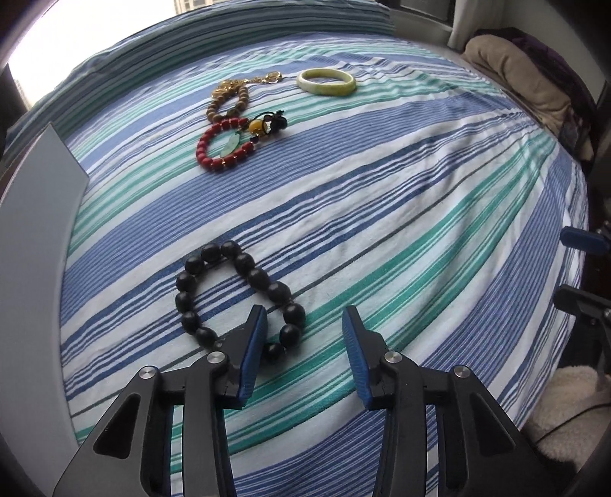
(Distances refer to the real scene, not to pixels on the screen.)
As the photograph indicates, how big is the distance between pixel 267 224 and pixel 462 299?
137mm

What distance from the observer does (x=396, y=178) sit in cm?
17.0

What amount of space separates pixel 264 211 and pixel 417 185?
119mm

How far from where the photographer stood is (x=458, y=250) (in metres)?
0.141

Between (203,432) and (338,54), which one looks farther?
(338,54)

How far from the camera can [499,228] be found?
15.1cm

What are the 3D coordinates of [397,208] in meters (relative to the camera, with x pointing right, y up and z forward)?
(0.066, 0.031, 0.155)

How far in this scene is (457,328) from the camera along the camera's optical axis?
0.384 ft

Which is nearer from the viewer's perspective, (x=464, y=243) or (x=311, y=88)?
(x=464, y=243)

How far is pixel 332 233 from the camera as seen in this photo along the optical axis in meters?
0.147

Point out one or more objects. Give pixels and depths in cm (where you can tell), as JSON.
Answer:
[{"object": "gold chain", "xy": [267, 78]}, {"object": "black bead bracelet", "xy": [244, 262]}, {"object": "brown bead bracelet", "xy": [214, 111]}, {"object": "yellow charm", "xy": [256, 127], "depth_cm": 18.2}, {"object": "pale green bangle", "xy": [324, 90]}, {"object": "grey upright panel", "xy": [49, 172]}]

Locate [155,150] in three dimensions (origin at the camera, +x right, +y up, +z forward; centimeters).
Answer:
(-15.4, 10.7, 19.5)

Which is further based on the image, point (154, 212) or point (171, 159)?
point (171, 159)

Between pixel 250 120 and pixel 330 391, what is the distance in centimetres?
23.2

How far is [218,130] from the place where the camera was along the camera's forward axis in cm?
19.9

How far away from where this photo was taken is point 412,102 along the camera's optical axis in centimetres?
23.4

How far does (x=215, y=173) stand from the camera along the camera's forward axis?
6.85 inches

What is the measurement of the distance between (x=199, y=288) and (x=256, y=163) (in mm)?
107
